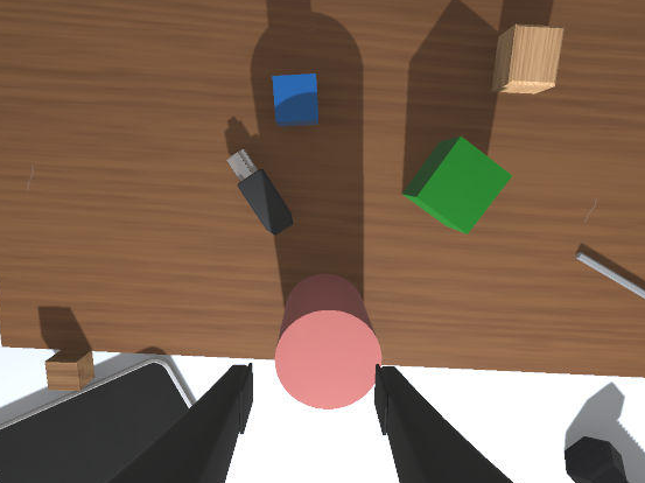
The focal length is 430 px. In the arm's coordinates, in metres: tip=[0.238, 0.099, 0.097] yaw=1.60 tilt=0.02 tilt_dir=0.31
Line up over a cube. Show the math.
Cube: pixel (295, 99)
Where the gripper would land: (314, 260)
Gap right in the image ≈ -0.011 m
Gap up in the image ≈ 0.092 m
Image right, in the arm's axes = (cos(yaw), sin(yaw)) = (cos(1.60), sin(1.60)) = (-0.029, 1.000)
Image up, in the arm's axes = (-sin(yaw), cos(yaw)) = (-1.000, -0.029)
Move = gap right * image right + gap up * image up = -0.011 * (-0.029, 1.000) + 0.092 * (-1.000, -0.029) = (-0.092, -0.014) m
New position = tip + move = (0.238, 0.099) + (-0.092, -0.014) = (0.146, 0.085) m
Length of the move = sqrt((-0.092)^2 + (-0.014)^2) = 0.093 m
Lined up before moving (within 0.02 m)? 0.093 >= 0.02, so no
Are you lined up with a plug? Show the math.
Plug: pixel (260, 194)
Where the gripper would land: (314, 260)
Gap right in the image ≈ -0.032 m
Gap up in the image ≈ 0.042 m
Image right, in the arm's axes = (cos(yaw), sin(yaw)) = (cos(1.60), sin(1.60)) = (-0.029, 1.000)
Image up, in the arm's axes = (-sin(yaw), cos(yaw)) = (-1.000, -0.029)
Move = gap right * image right + gap up * image up = -0.032 * (-0.029, 1.000) + 0.042 * (-1.000, -0.029) = (-0.041, -0.033) m
New position = tip + move = (0.238, 0.099) + (-0.041, -0.033) = (0.197, 0.066) m
Length of the move = sqrt((-0.041)^2 + (-0.033)^2) = 0.053 m
Lined up (within 0.02 m)? 0.053 >= 0.02, so no
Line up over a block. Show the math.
Block: pixel (456, 183)
Where the gripper would land: (314, 260)
Gap right in the image ≈ 0.075 m
Gap up in the image ≈ 0.051 m
Image right, in the arm's axes = (cos(yaw), sin(yaw)) = (cos(1.60), sin(1.60)) = (-0.029, 1.000)
Image up, in the arm's axes = (-sin(yaw), cos(yaw)) = (-1.000, -0.029)
Move = gap right * image right + gap up * image up = 0.075 * (-0.029, 1.000) + 0.051 * (-1.000, -0.029) = (-0.053, 0.074) m
New position = tip + move = (0.238, 0.099) + (-0.053, 0.074) = (0.185, 0.173) m
Length of the move = sqrt((-0.053)^2 + 0.074^2) = 0.091 m
Lined up before moving (within 0.02 m)? 0.091 >= 0.02, so no
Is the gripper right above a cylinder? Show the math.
Cylinder: pixel (327, 344)
Where the gripper would land: (314, 260)
Gap right in the image ≈ 0.006 m
Gap up in the image ≈ -0.026 m
Image right, in the arm's axes = (cos(yaw), sin(yaw)) = (cos(1.60), sin(1.60)) = (-0.029, 1.000)
Image up, in the arm's axes = (-sin(yaw), cos(yaw)) = (-1.000, -0.029)
Move = gap right * image right + gap up * image up = 0.006 * (-0.029, 1.000) + (-0.026) * (-1.000, -0.029) = (0.026, 0.007) m
New position = tip + move = (0.238, 0.099) + (0.026, 0.007) = (0.264, 0.106) m
Length of the move = sqrt(0.026^2 + 0.007^2) = 0.027 m
Lined up (within 0.02 m)? 0.027 >= 0.02, so no
